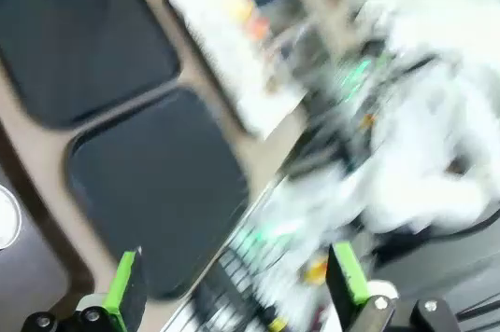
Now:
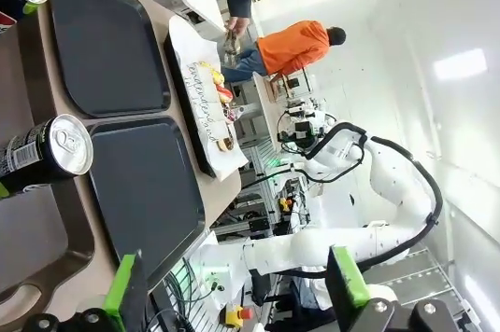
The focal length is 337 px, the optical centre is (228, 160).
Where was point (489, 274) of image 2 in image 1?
out of view
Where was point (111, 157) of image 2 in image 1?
[106, 162]
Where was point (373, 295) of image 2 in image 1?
on the gripper
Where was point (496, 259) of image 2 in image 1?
out of view
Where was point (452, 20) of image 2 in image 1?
out of view
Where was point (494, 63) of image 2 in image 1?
out of view
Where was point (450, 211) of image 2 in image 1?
out of view
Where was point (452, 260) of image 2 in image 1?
out of view
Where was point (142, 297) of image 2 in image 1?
on the gripper
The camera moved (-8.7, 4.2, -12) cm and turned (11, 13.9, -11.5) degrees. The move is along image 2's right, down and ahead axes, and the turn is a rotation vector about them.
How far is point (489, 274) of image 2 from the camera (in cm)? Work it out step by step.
In image 1: out of view, so can't triangulate
Depth by eye ≈ 299.2 cm
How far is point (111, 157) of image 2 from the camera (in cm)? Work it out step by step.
In image 1: (106, 162)
Lens distortion: too large to triangulate
Depth by eye ≈ 49.4 cm
